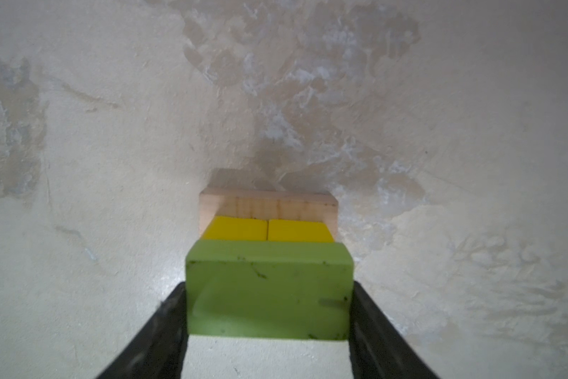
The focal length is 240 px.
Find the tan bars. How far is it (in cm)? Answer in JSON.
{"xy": [268, 204], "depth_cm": 12.9}
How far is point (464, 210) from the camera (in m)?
0.140
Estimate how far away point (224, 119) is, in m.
0.139
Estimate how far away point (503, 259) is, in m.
0.143
